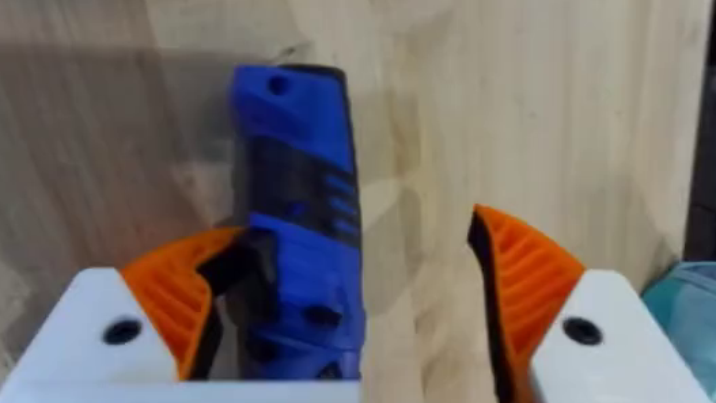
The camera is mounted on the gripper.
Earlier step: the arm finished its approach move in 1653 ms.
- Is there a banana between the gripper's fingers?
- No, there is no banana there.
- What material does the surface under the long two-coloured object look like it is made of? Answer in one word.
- Wood
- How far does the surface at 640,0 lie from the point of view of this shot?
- 13.4 inches from the camera.
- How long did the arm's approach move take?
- The approach move took 1653 ms.
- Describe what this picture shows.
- A gripper with orange and white fingers is open above a wooden surface, with a long blue and black object near its left finger and something teal at the right edge.
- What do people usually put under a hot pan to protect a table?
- A trivet
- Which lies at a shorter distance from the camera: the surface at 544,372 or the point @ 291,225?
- The surface at 544,372 is closer.
